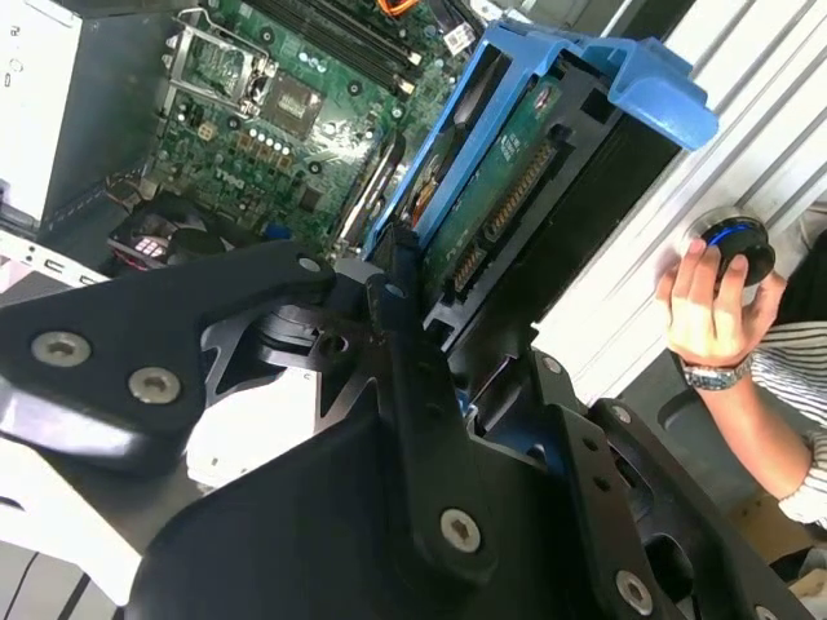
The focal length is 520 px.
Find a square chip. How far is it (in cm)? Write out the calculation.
Location: (293, 103)
Edges: (270, 93), (315, 118)
Size in pixels = √((315 − 270)² + (118 − 93)²) = 51 px
Actual size ≈ 4.0 cm
Depth = focal length × actual size ÷ size in pixels = 520 × 4.0 ÷ 51 = 40.8 cm
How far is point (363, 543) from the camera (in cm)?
6.4
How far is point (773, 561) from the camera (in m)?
1.878
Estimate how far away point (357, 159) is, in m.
0.439
